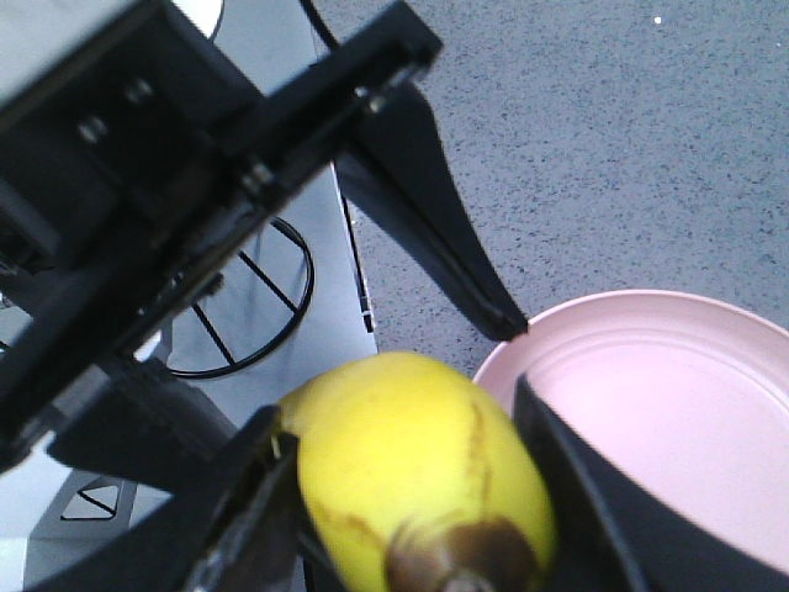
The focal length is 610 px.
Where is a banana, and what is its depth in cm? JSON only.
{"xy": [425, 493], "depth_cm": 8.4}
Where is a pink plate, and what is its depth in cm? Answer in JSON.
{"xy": [670, 381], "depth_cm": 32.0}
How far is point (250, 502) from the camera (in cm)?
8.6
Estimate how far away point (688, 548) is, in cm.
6.7
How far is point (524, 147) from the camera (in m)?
0.430
